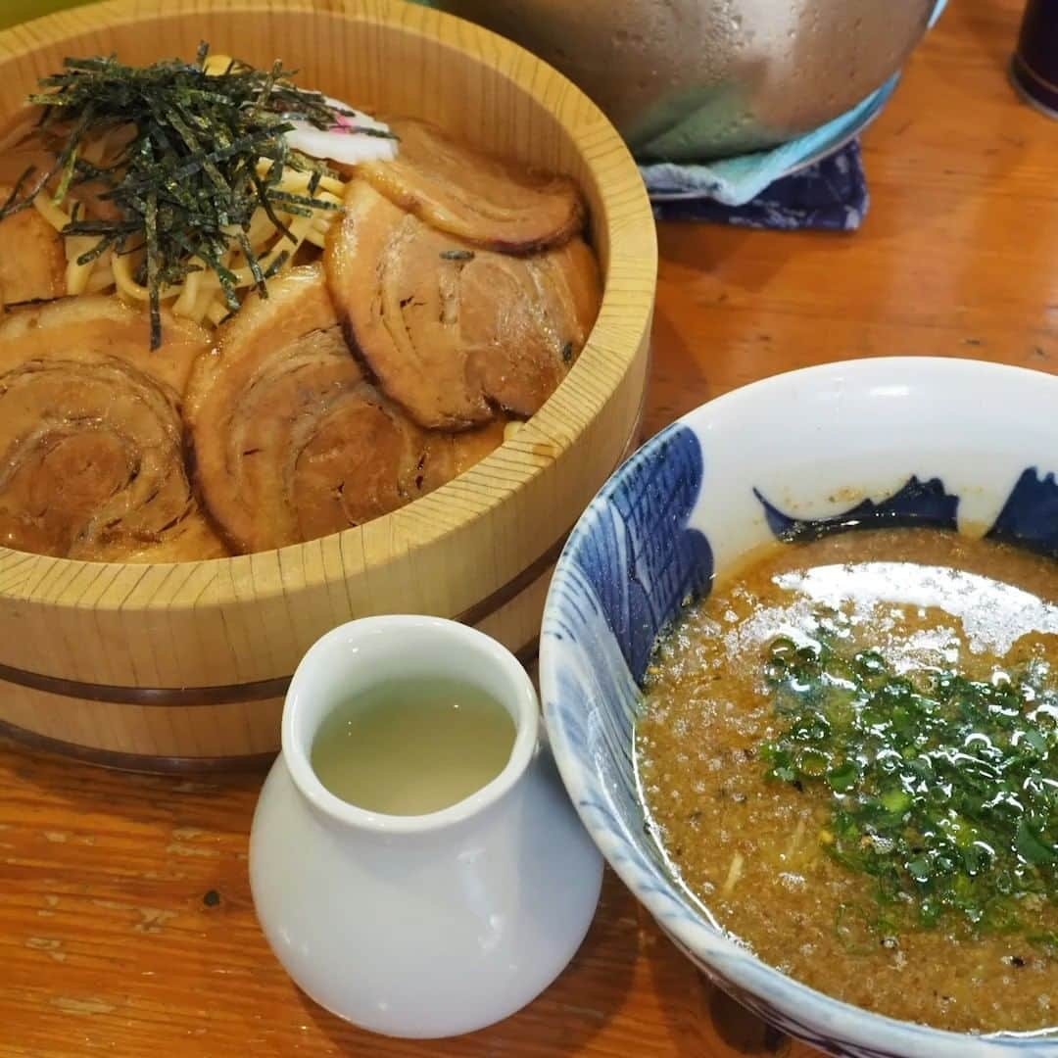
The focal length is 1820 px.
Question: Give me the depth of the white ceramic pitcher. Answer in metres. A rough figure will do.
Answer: ~0.38 m.

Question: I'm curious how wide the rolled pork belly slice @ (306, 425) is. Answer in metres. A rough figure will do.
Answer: ~0.06 m.

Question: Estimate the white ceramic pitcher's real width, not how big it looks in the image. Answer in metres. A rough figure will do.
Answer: ~0.07 m.

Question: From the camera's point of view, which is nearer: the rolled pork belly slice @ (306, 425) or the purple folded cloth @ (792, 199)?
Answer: The rolled pork belly slice.

